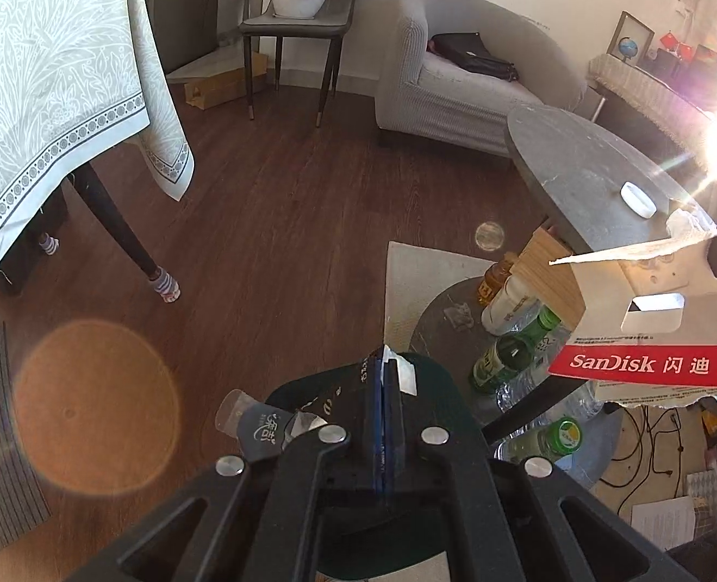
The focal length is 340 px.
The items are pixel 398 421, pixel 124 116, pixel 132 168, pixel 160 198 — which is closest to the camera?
pixel 398 421

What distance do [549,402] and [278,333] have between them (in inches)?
21.07

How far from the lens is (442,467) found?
0.070 meters

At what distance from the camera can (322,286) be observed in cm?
76.2

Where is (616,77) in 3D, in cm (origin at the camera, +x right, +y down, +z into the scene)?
(119.8, -101.3, 97.2)

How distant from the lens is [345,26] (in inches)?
37.10

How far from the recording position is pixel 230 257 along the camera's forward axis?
0.777 meters

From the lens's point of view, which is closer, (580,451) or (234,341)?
(580,451)

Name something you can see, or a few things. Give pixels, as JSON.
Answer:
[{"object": "torn SanDisk card packaging", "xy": [650, 337]}]

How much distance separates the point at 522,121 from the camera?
0.275m

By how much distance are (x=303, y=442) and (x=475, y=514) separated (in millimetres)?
45

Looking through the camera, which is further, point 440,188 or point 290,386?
point 440,188

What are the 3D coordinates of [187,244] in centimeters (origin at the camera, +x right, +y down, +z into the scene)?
(-44.6, -11.7, 78.2)

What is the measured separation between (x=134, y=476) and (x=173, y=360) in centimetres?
25.9

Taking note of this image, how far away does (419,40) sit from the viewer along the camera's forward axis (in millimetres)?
783

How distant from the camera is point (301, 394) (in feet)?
1.151

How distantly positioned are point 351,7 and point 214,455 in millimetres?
1601

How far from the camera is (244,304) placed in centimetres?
70.7
